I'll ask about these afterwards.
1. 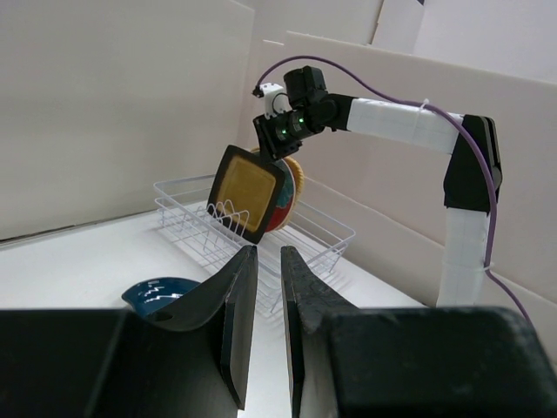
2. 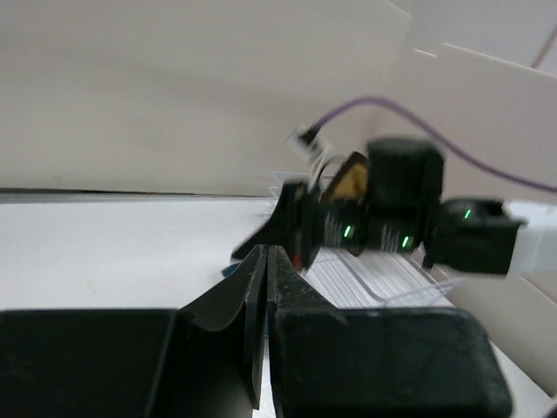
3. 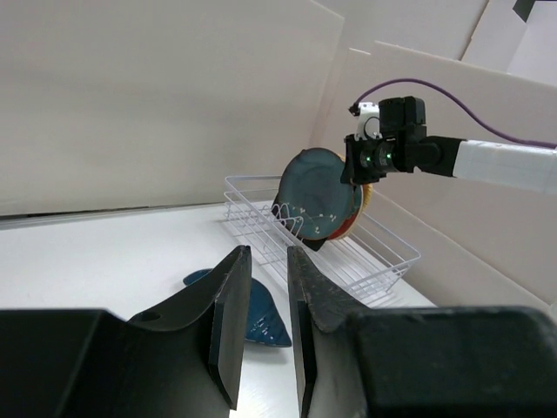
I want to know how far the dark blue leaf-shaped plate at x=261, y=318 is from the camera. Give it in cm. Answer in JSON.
{"estimate_cm": 58}
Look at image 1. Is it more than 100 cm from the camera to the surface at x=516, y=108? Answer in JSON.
{"estimate": false}
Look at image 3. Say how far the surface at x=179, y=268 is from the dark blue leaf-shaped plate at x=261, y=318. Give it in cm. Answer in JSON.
{"estimate_cm": 20}
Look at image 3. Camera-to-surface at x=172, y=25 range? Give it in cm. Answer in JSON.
{"estimate_cm": 66}
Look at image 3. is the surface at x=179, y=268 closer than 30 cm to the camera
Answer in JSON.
{"estimate": false}
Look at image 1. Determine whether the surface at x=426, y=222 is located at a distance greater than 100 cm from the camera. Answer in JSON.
{"estimate": false}
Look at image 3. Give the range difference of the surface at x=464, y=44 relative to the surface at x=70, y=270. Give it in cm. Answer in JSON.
{"estimate_cm": 88}
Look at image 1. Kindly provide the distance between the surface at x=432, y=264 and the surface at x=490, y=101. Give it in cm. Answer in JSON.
{"estimate_cm": 39}
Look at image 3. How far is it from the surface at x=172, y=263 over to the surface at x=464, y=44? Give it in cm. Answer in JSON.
{"estimate_cm": 152}
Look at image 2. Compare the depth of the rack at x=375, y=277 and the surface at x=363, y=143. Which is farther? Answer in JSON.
{"estimate": "surface at x=363, y=143"}
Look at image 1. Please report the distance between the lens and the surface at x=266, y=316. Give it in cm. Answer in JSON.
{"estimate_cm": 66}
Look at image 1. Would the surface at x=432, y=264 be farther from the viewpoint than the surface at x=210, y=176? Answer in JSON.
{"estimate": false}
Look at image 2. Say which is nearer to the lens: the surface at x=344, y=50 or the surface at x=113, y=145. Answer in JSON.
{"estimate": "surface at x=113, y=145"}
